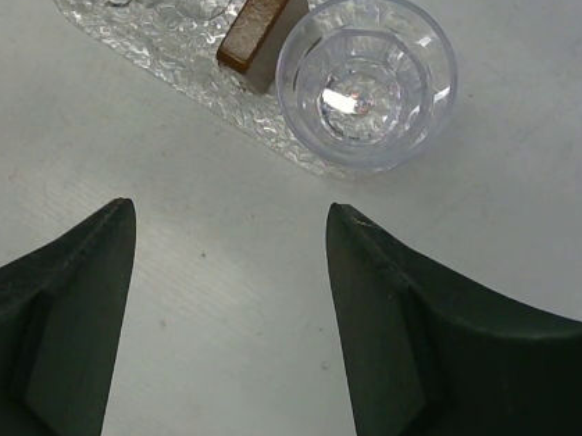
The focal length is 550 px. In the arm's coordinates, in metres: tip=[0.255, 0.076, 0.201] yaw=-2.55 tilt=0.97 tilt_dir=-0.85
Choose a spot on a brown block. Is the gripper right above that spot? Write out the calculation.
Brown block: at (274, 9)
Spot straight below the gripper: (288, 204)
Offset right in the image ≈ 0.000 m
Offset up in the image ≈ 0.099 m
Image right, in the arm's axes = (cos(yaw), sin(yaw)) = (cos(-2.55), sin(-2.55)) = (-0.830, -0.558)
Image up, in the arm's axes = (-sin(yaw), cos(yaw)) = (0.558, -0.830)
Move = offset right × image right + offset up × image up = 0.000 × (-0.830, -0.558) + 0.099 × (0.558, -0.830) = (0.055, -0.082) m
New position = tip + move = (0.255, 0.076) + (0.055, -0.082) = (0.310, -0.006) m
Length of the move = √(0.055² + (-0.082)²) = 0.099 m
Lined up (within 0.02 m)? 0.099 ≥ 0.02, so no
